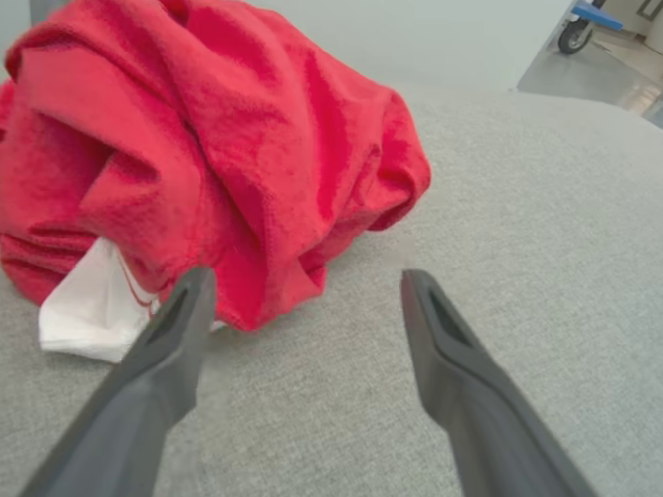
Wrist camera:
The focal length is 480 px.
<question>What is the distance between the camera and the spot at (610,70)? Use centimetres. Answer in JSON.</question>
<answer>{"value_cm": 300.7}</answer>
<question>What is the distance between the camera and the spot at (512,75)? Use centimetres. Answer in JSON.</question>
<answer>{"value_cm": 112.2}</answer>
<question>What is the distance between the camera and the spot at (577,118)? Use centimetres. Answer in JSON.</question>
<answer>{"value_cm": 62.3}</answer>
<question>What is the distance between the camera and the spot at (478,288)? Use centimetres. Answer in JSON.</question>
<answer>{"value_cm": 28.0}</answer>
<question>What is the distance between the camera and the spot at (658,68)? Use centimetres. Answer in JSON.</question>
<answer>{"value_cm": 345.5}</answer>
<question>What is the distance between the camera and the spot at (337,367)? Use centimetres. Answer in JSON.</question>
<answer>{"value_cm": 20.0}</answer>
